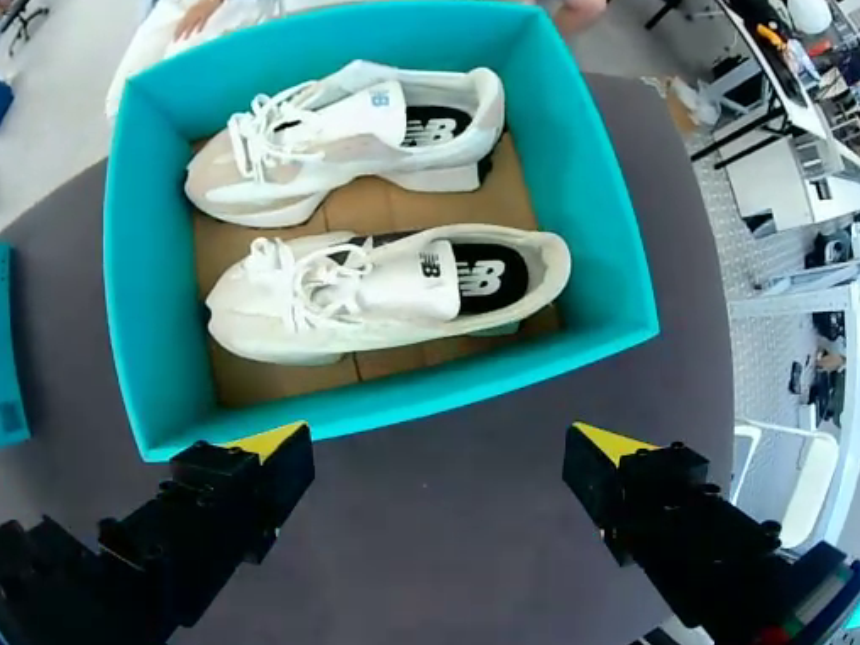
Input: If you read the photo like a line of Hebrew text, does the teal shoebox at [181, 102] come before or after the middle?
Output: After
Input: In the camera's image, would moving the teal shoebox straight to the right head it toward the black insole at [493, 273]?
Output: Yes
